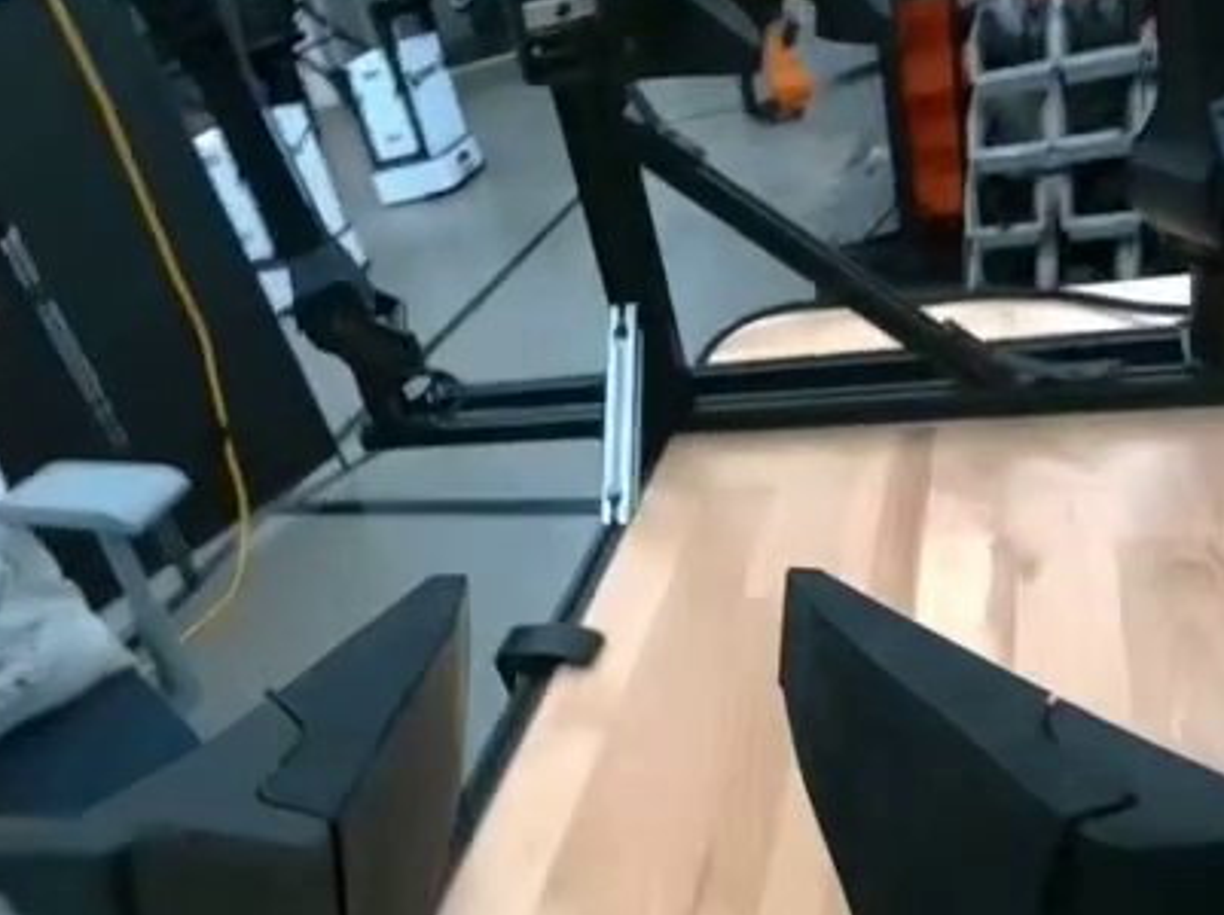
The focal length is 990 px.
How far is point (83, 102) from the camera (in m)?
2.31
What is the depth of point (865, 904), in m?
0.09
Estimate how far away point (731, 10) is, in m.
0.34
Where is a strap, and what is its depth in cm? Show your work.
Location: (554, 648)
Opposite edges: (495, 665), (597, 632)
Size in pixels = √((597 - 495)² + (665 - 632)²) = 107 px
Physical size ≈ 6.2 cm
Depth = focal length · physical size / size in pixels = 990 · 6.2 / 107 = 57.4 cm
